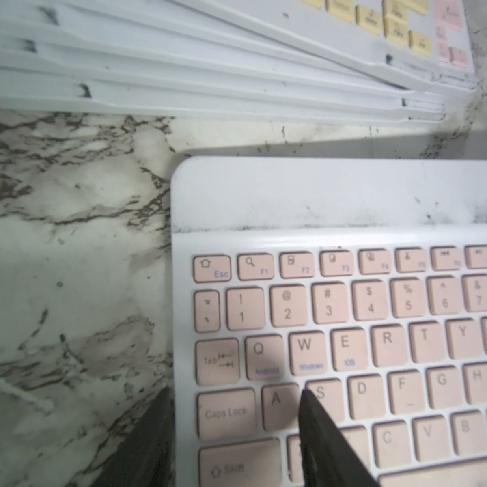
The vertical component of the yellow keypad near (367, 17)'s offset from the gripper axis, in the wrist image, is 11.7 centimeters up.
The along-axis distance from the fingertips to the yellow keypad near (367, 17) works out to 8.1 centimeters.
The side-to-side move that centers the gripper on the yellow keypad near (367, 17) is 5.7 centimeters to the right.
